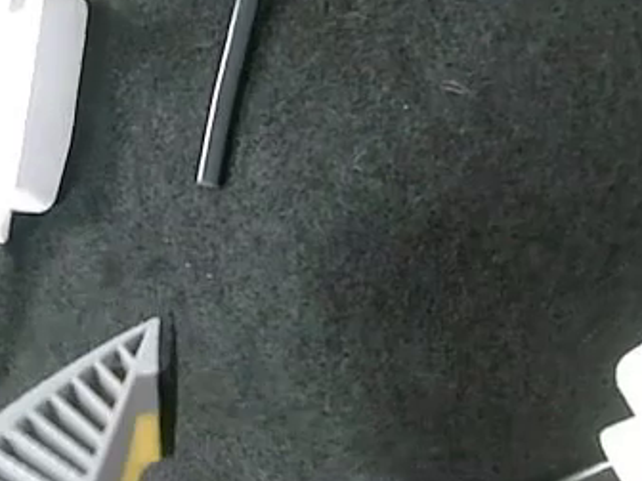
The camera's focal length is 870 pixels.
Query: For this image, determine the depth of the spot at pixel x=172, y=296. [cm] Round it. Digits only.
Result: 18
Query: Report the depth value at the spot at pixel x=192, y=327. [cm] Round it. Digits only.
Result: 18
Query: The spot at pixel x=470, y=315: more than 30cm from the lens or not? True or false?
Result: False
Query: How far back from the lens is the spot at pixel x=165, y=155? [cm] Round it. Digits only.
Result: 18
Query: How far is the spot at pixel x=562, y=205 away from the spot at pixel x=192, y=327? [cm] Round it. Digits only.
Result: 8
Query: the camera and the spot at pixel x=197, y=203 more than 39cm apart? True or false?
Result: False
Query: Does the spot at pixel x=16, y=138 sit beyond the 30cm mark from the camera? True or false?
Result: False
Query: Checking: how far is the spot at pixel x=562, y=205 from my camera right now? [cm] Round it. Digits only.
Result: 16
